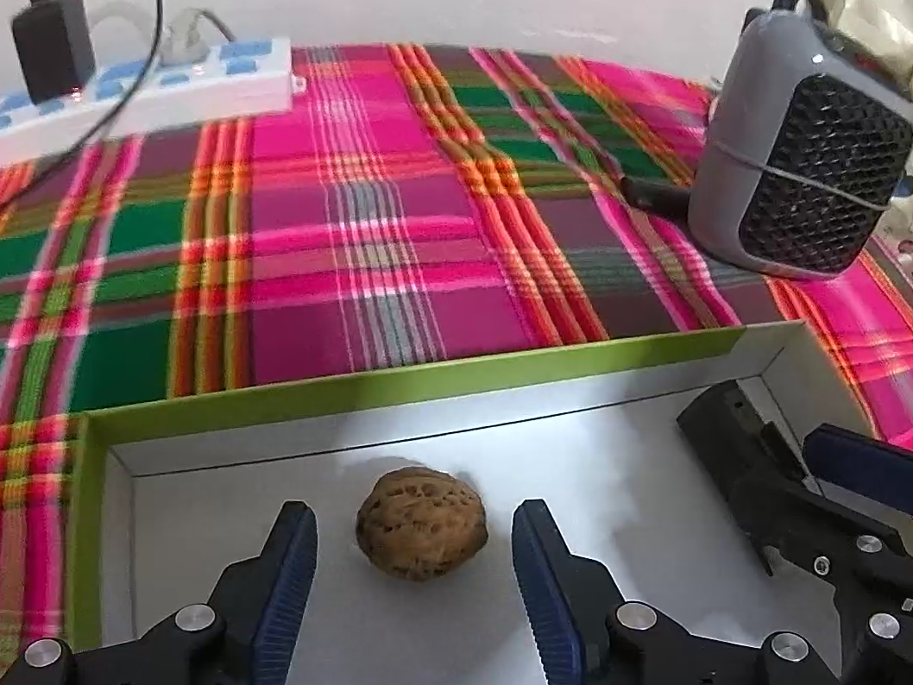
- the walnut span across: 2.8 cm
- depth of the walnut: 11.9 cm
